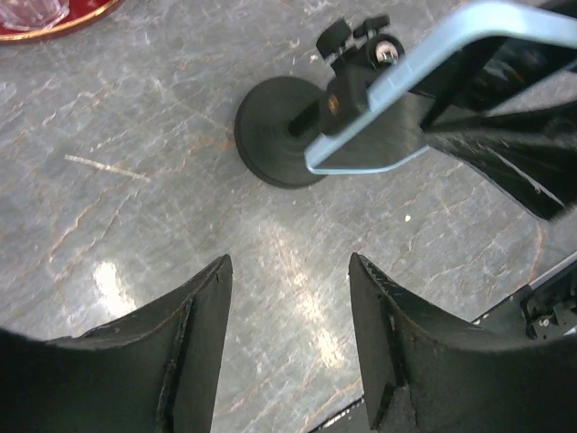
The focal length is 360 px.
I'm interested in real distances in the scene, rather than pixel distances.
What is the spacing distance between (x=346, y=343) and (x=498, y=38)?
12.37 inches

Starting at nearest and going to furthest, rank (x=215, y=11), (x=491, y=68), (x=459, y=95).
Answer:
(x=491, y=68)
(x=459, y=95)
(x=215, y=11)

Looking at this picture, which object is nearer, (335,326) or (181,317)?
(181,317)

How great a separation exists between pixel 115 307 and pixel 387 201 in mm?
290

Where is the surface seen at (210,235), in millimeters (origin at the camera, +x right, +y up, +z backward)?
(-73, -18, -338)

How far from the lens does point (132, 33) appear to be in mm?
324

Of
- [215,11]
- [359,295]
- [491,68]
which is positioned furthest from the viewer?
[215,11]

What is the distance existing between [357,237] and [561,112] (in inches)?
10.15

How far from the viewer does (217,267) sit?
126 mm

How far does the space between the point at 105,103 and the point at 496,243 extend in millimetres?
461

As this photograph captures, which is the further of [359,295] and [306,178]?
[306,178]

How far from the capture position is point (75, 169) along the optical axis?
30.6cm

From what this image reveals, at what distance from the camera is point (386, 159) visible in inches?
9.91

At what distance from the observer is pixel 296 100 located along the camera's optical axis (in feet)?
1.152

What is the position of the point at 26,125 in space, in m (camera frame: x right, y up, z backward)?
(-0.217, 0.075, -0.297)

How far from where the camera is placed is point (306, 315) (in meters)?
0.363

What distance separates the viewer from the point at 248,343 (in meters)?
0.345

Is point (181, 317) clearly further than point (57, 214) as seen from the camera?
No

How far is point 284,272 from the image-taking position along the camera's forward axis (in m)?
0.358

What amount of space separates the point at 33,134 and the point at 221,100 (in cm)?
16.1

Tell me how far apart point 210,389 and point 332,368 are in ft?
0.948

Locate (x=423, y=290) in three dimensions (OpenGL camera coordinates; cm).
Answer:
(15.4, -8.5, -40.6)

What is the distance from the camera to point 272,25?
1.197ft
